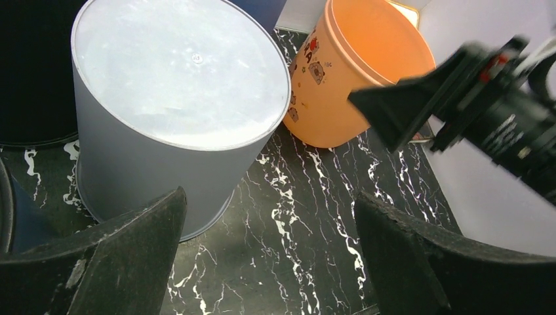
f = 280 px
Depth to the point at 84,73, please.
[A] 4.8in
[B] 13.6in
[C] 8.1in
C
How much farther away does the point at 494,14 sit than the point at 278,167?
[A] 3.2in
[B] 7.2in
[C] 4.8in
C
is the point at 357,116 behind the point at 58,264 depth-wise
[A] Yes
[B] No
A
Find the distance between the point at 58,264 and the point at 332,126.
[A] 13.2in
[B] 20.4in
[C] 31.5in
B
